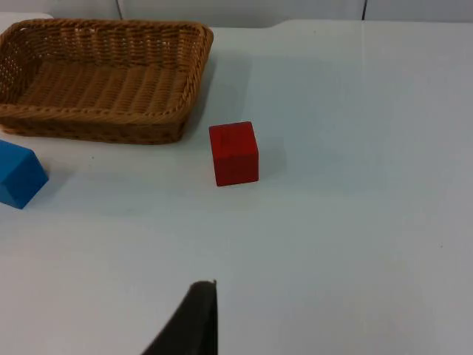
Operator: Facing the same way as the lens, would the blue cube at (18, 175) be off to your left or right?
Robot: left
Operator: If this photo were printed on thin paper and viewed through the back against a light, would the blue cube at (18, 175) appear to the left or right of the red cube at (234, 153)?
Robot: right
